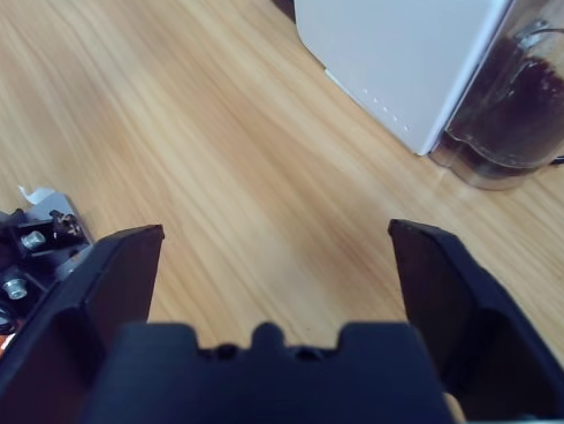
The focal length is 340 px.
**Question:** What is the distance between the camera and the white machine at (x=406, y=31)? (in millimeters) Just the number.
**Answer:** 222

**Question:** What is the distance between the camera and the point at (x=436, y=73)? (in millimeters) Just the number.
**Answer:** 221

**Question:** What is the distance between the camera and the point at (x=211, y=67)? (in millimeters) Just the number.
**Answer:** 359

**Question:** What is the distance between the camera and the point at (x=265, y=59)? (in millimeters) Just the number.
**Answer:** 354

**Question:** What is the distance between the camera and the point at (x=28, y=126)? (in millimeters) Just the number.
**Answer:** 362

